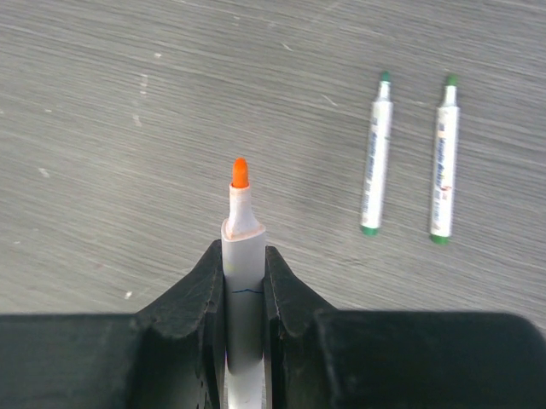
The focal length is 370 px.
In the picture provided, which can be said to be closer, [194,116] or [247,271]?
[247,271]

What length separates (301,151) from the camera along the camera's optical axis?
0.269m

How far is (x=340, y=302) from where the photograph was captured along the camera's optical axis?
284mm

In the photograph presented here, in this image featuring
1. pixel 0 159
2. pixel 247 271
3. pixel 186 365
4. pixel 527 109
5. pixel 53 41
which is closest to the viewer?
pixel 186 365

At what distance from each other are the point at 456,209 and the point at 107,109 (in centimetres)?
26.9

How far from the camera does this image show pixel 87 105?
0.282 m

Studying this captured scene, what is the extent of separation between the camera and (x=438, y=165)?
0.254 metres

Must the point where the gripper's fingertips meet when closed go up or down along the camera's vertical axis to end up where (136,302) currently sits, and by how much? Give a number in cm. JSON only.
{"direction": "down", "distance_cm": 6.4}

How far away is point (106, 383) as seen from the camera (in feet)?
0.102

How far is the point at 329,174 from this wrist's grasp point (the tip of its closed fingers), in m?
0.138

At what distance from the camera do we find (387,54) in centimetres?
25.2

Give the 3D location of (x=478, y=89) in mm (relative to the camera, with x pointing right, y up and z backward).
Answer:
(134, 75, -249)

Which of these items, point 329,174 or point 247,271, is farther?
point 329,174

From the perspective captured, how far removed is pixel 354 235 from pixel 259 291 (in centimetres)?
17.9

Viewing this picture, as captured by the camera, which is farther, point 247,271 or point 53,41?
point 53,41

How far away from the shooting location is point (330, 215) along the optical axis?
0.899ft

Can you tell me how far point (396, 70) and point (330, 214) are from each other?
108 mm

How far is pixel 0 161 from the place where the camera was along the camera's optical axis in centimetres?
29.9

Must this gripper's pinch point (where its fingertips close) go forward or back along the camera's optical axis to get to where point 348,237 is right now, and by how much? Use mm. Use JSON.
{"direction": "forward", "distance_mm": 127}

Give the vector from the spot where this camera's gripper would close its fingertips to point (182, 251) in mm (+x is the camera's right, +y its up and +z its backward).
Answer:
(-62, -18, -144)

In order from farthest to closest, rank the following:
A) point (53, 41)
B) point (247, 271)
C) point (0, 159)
point (0, 159) → point (53, 41) → point (247, 271)

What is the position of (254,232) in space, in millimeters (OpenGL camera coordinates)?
(-5, -8, -102)

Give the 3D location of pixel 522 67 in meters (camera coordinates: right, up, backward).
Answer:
(0.159, 0.088, -0.244)

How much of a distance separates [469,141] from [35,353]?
27.7 centimetres

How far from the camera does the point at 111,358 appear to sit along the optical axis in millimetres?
32

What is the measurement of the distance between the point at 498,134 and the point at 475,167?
25mm

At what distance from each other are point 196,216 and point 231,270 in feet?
0.618
